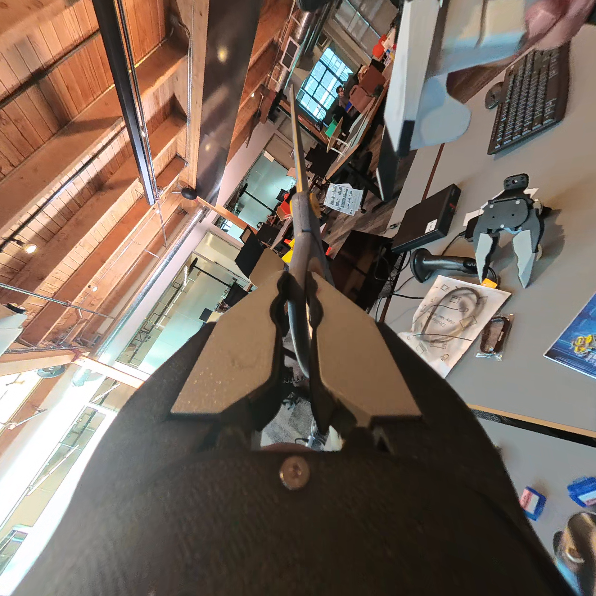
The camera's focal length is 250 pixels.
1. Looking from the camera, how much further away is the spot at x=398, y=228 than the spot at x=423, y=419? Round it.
0.9m
